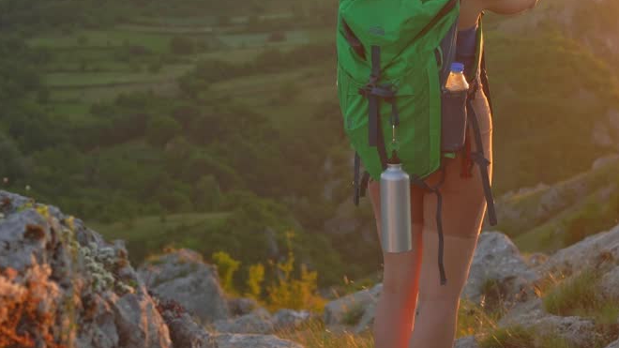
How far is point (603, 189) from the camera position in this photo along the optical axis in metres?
31.4

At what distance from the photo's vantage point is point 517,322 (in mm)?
5296

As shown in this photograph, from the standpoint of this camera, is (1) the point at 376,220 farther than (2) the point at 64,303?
Yes

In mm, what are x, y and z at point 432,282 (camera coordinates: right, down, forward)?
(477, 417, 2974)

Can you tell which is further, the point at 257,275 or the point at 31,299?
the point at 257,275

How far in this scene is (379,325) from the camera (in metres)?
3.20

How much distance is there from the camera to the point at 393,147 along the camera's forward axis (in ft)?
8.99

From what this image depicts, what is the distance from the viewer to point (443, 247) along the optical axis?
291 centimetres

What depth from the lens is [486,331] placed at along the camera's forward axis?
5395mm

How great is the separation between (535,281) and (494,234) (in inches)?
57.9

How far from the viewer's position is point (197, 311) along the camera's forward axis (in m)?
15.4

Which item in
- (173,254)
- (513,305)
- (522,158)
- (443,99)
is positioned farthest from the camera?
(522,158)

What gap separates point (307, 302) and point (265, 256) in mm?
43638

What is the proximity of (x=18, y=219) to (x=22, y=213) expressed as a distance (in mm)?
21

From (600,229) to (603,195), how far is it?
26.7 feet

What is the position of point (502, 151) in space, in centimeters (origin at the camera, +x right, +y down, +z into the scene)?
(1985, -229, 7809)

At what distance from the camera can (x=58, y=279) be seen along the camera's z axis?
233cm

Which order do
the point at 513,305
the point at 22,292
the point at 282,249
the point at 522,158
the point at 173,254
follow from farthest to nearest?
the point at 522,158
the point at 282,249
the point at 173,254
the point at 513,305
the point at 22,292

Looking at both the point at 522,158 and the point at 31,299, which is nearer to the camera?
the point at 31,299

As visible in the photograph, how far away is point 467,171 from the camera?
9.26 feet

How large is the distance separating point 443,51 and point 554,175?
7435cm

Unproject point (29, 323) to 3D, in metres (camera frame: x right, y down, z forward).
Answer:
(-0.74, 0.40, 2.19)

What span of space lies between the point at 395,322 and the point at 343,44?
3.73ft
